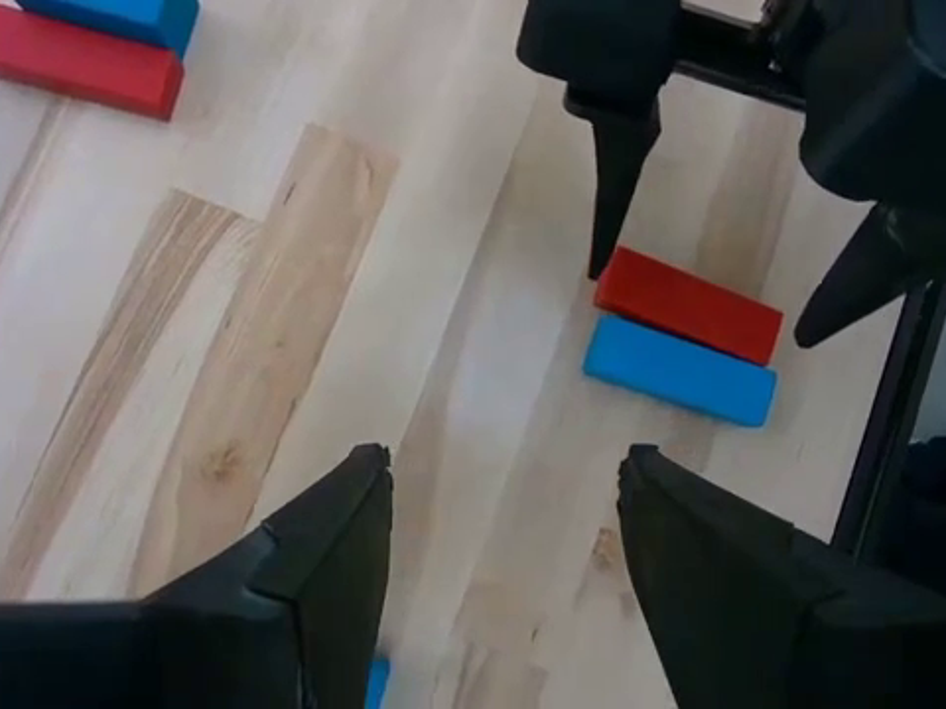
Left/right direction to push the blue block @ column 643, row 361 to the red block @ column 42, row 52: left.
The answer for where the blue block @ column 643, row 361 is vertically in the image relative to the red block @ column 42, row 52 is down.
